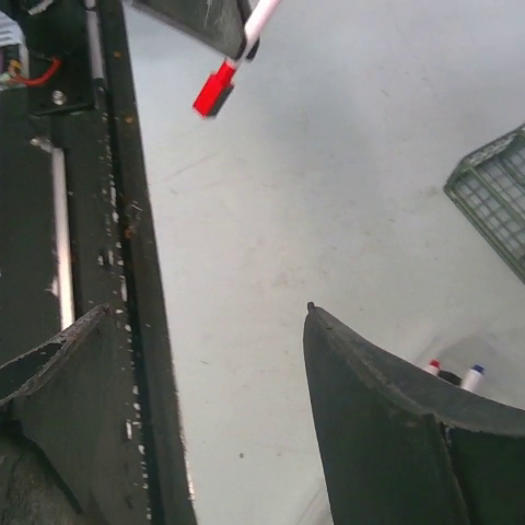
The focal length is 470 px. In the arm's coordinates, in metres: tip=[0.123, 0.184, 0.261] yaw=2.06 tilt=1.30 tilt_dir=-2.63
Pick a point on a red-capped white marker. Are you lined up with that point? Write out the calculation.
Red-capped white marker: at (218, 88)
Spot straight below the gripper: (233, 407)
Gap right in the picture ≈ 0.001 m
Gap up in the picture ≈ 0.150 m
Picture right, in the arm's axes = (cos(yaw), sin(yaw)) = (cos(2.06), sin(2.06)) = (-0.470, 0.883)
Picture up, in the arm's axes = (-sin(yaw), cos(yaw)) = (-0.883, -0.470)
Move = gap right * picture right + gap up * picture up = 0.001 * (-0.470, 0.883) + 0.150 * (-0.883, -0.470) = (-0.133, -0.070) m
Goal = tip + move = (0.123, 0.184) + (-0.133, -0.070) = (-0.010, 0.114) m
Distance to move = sqrt((-0.133)^2 + (-0.070)^2) = 0.150 m
Lined up (within 0.02 m)? 0.150 >= 0.02, so no
